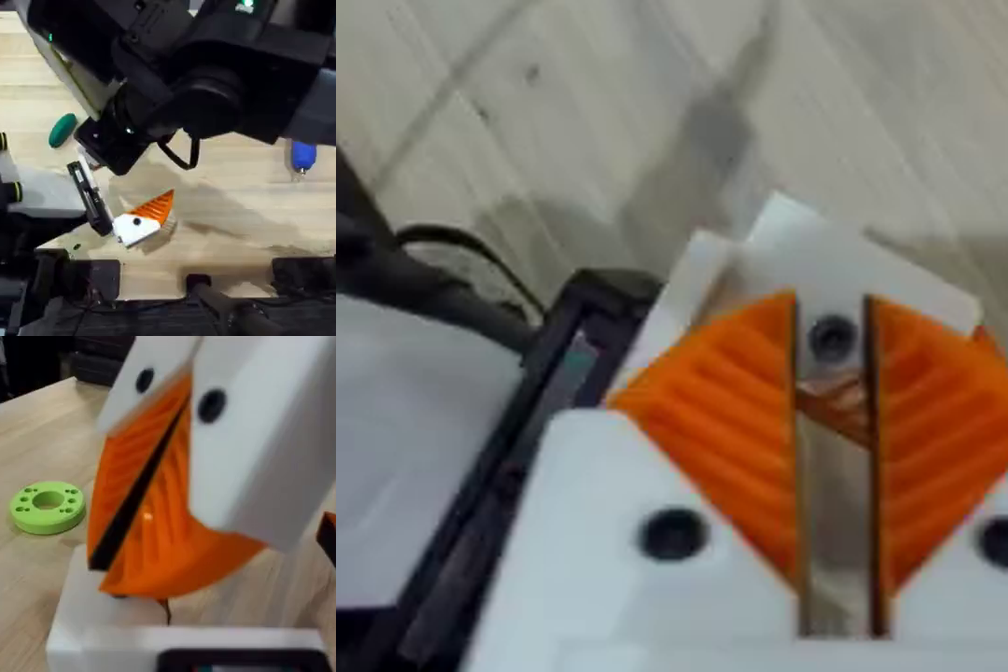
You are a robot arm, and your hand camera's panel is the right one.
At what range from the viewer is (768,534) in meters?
0.12

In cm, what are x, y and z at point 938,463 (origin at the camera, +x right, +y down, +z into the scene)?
(3.7, 1.8, 13.1)

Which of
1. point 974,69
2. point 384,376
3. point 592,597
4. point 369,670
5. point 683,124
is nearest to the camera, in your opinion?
point 592,597

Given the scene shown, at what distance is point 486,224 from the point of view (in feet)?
1.38

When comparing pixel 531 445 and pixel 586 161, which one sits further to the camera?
pixel 586 161

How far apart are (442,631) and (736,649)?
0.13m

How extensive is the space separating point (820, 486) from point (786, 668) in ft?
0.96

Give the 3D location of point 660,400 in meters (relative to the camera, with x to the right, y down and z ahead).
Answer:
(-0.001, 0.010, 0.148)

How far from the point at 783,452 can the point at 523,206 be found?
0.979ft

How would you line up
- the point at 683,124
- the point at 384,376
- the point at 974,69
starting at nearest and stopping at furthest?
1. the point at 384,376
2. the point at 974,69
3. the point at 683,124

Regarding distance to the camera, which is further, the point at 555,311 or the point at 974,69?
the point at 974,69

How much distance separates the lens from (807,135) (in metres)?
0.38

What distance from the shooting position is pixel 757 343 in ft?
0.53

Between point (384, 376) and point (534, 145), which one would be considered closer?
point (384, 376)

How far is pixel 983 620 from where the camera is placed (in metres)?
0.10

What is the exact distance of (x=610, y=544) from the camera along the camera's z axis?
0.395ft

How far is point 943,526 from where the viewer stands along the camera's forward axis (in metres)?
0.12

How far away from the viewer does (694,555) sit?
120 mm

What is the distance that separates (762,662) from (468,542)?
0.12m

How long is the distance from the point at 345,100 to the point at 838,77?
21.3 cm

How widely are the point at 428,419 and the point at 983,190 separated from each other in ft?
0.81

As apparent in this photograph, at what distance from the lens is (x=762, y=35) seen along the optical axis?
381 millimetres

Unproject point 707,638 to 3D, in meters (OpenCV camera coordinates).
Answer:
(0.004, 0.032, 0.105)
